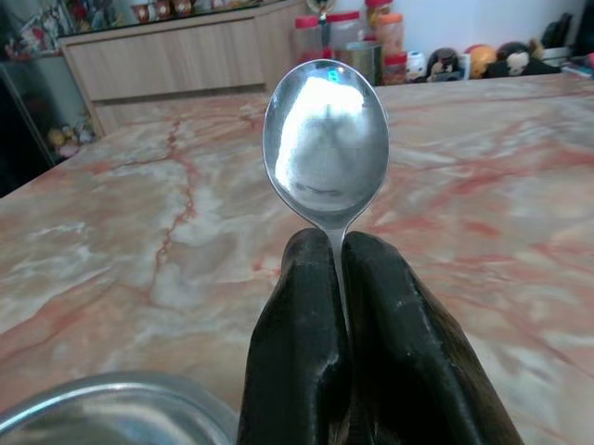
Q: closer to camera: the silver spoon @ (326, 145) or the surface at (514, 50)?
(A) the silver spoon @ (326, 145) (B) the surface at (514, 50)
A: (A)
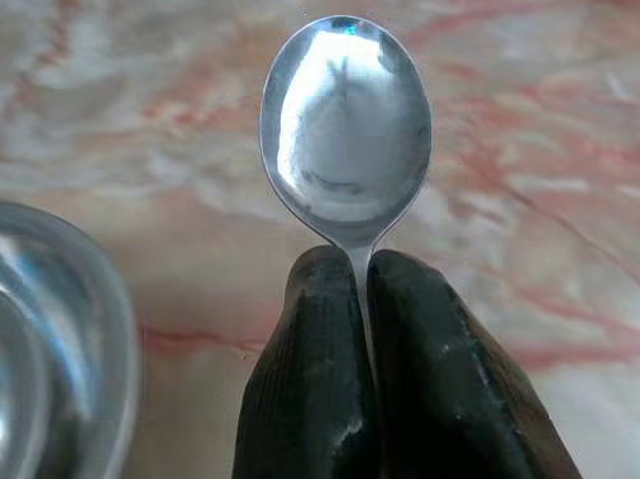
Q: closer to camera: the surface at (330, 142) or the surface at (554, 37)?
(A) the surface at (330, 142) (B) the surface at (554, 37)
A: (A)
